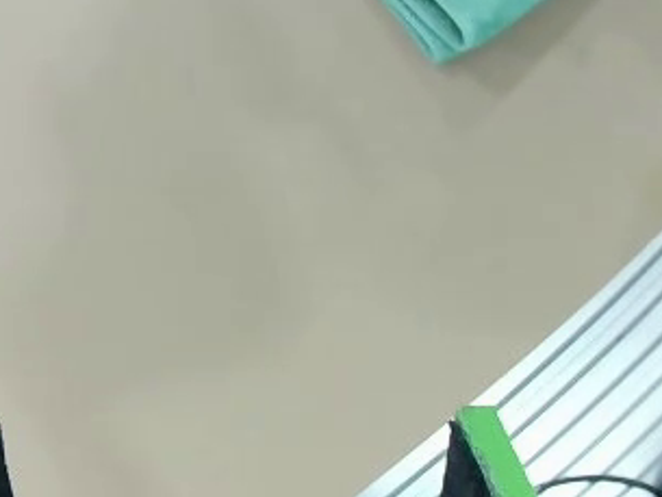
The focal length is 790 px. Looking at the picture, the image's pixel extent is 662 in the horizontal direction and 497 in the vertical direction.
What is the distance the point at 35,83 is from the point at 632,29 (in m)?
0.457

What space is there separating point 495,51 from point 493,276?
0.162 metres

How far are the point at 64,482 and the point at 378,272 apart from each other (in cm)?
28.8

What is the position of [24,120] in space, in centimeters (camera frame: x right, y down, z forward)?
(-23.2, -9.8, 56.3)

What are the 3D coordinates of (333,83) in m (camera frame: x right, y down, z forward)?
(0.003, -0.118, 0.557)

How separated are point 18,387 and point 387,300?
0.287m

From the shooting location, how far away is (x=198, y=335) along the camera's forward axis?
0.561 meters

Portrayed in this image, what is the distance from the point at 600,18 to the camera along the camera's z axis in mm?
552

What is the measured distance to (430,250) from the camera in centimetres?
55.6

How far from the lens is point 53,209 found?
0.563 meters

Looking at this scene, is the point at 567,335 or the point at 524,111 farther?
the point at 567,335

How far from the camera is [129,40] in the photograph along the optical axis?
56.1cm

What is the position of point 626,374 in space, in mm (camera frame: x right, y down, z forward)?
(274, 116, 688)

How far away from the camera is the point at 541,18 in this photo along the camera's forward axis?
55.4cm

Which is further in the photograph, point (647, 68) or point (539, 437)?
point (539, 437)

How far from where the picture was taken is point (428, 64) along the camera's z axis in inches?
21.88

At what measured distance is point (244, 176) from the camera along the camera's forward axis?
0.559 meters

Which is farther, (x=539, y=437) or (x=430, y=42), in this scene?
(x=539, y=437)

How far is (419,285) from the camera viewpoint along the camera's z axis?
55.6 cm

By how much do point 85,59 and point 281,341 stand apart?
0.257 meters

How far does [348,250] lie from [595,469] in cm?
33.9
